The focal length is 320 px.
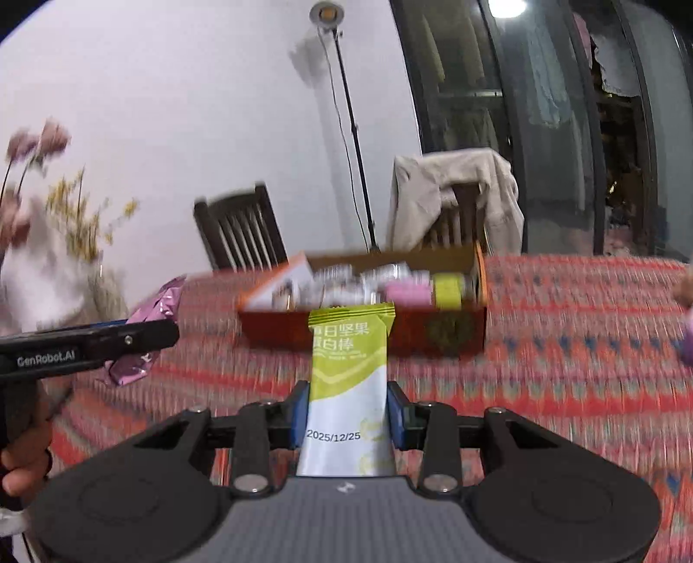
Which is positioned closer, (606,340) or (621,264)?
(606,340)

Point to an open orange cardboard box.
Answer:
(420, 333)

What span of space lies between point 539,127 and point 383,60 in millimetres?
1148

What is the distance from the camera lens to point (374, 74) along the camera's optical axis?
4.885 feet

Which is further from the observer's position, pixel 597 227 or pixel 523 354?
pixel 597 227

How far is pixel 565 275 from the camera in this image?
0.47 meters

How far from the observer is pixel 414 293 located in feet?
1.38

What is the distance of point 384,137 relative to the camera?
5.453 feet

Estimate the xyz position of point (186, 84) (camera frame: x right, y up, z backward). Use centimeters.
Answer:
(-55.3, 78.4, -79.4)

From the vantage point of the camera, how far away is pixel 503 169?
1.01 metres

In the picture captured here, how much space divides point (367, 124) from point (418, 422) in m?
1.92

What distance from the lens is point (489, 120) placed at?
1603mm

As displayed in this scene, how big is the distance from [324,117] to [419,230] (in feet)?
3.56

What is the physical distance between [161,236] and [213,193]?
0.28m

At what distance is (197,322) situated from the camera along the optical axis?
22.48 inches

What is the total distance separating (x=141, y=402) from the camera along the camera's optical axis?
1.177 feet

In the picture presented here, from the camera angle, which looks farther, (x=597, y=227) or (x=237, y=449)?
(x=597, y=227)

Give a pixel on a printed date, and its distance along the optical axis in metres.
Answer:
(333,436), 0.112 metres

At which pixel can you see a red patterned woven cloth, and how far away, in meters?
[563,347], 0.312 meters

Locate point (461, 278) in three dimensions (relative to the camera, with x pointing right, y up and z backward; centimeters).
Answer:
(18.4, 5.5, -49.6)
